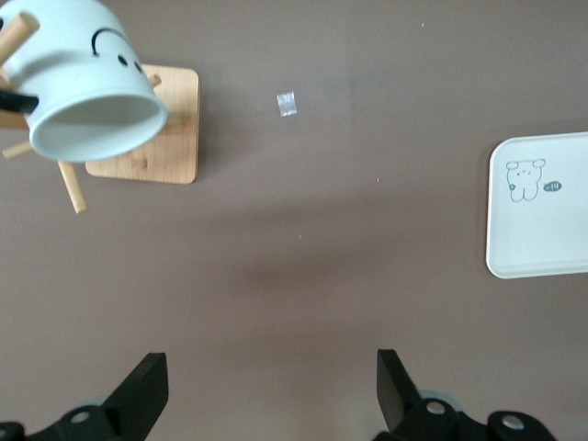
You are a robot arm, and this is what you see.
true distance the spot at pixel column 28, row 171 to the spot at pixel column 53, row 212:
2.7 inches
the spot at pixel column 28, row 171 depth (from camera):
21.0 inches
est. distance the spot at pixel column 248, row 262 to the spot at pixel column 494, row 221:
15.4 inches
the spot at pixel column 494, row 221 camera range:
21.8 inches
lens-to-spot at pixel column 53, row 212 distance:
21.5 inches
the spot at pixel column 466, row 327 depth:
23.4 inches
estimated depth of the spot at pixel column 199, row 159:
20.9 inches
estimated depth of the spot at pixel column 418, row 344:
23.7 inches
